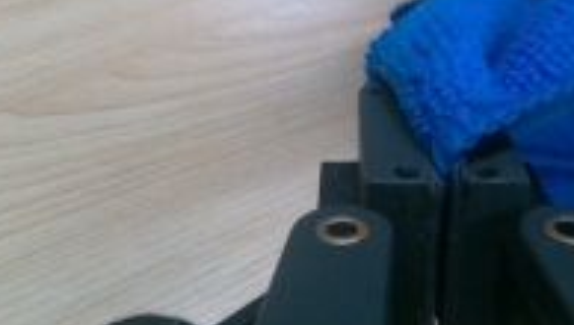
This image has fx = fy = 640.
At what distance from the camera does point [167, 258] appear? -> ~0.167 m.
Please report the distance between the lens and point [232, 19]. -> ~0.216 m.
When you look at this picture and think about how far things are from the camera, which would you say is nearer, point [214, 107] or point [105, 255]? -> Point [105, 255].
What's the 3D distance point [105, 255] to point [28, 113]? -> ~0.052 m.
Let me know the depth of point [28, 113]. -> ~0.189 m.
What's the distance from my viewpoint to point [60, 122]? -> ~0.188 m.
What's the depth to point [525, 116]? -> ~0.087 m.
